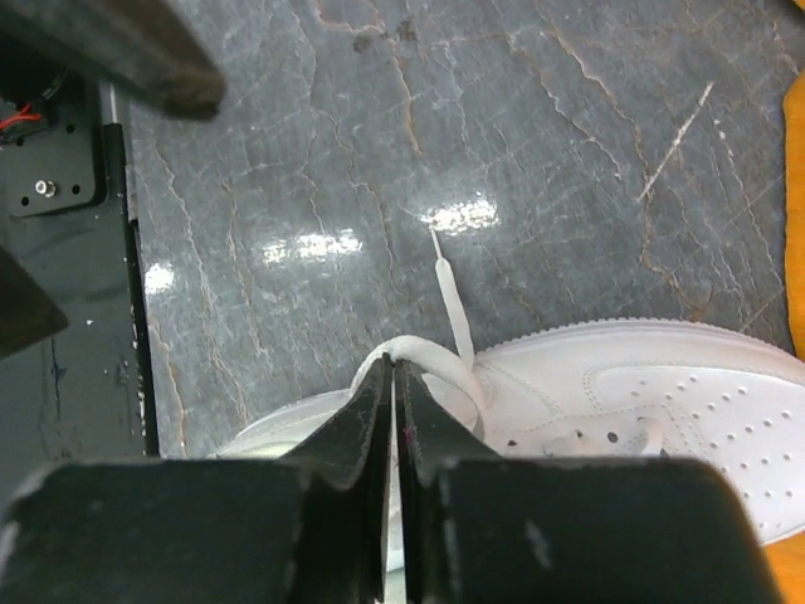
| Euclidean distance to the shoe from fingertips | 10.2 centimetres. |
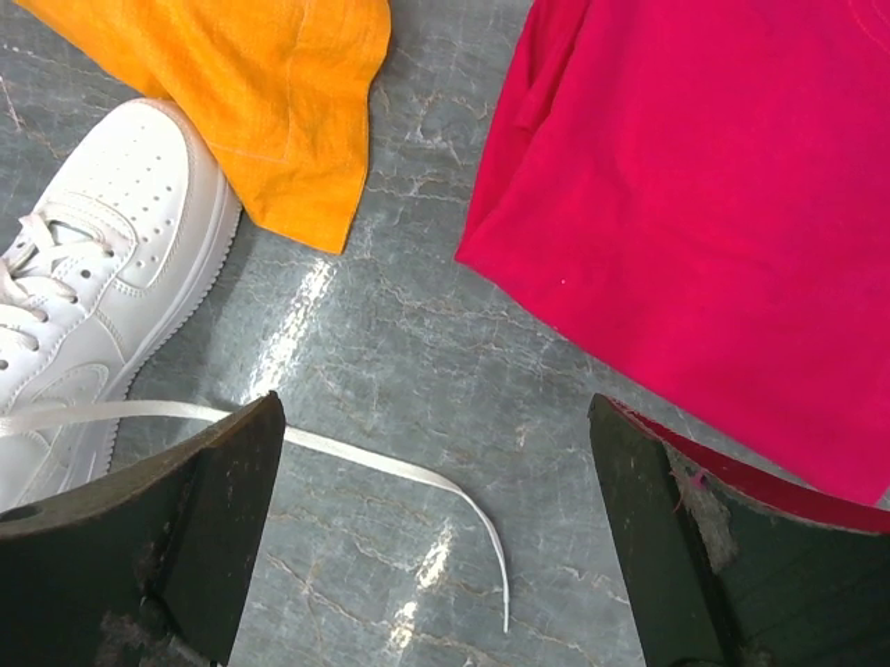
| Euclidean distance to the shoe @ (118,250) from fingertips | 19.4 centimetres. |
